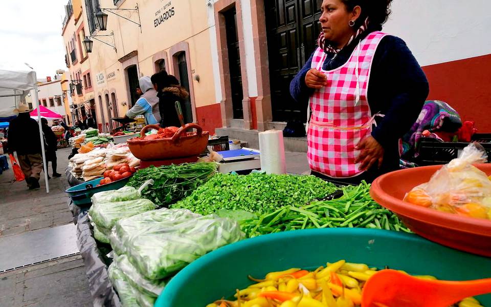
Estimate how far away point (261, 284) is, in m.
0.928
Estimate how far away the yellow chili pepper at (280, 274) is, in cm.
95.8
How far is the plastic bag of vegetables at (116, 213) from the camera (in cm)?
179.1
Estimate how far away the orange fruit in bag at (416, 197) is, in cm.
97.9
